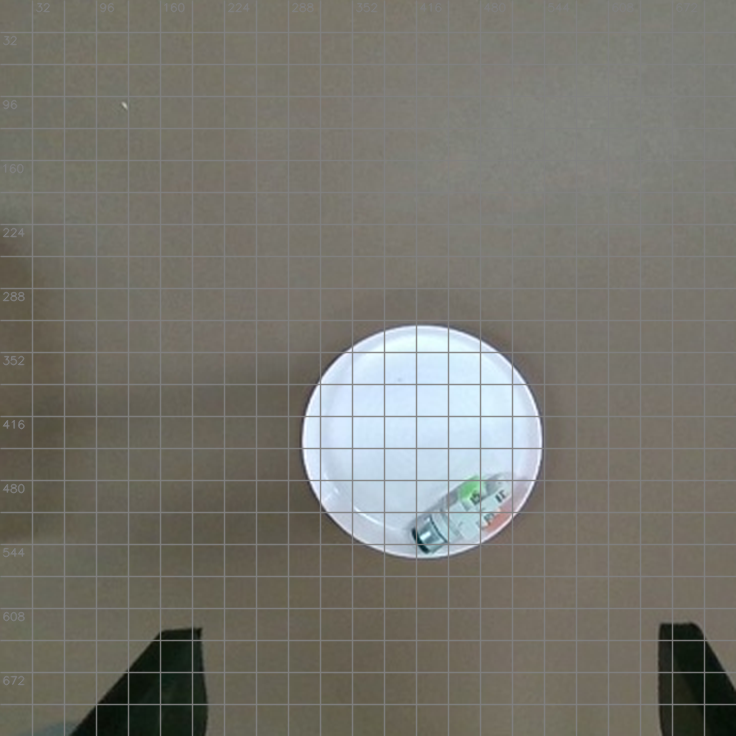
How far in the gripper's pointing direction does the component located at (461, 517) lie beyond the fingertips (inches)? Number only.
16.3
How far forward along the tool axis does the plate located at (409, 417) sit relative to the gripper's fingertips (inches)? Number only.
17.5
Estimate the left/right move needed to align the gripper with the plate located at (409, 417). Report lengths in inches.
left: 1.7
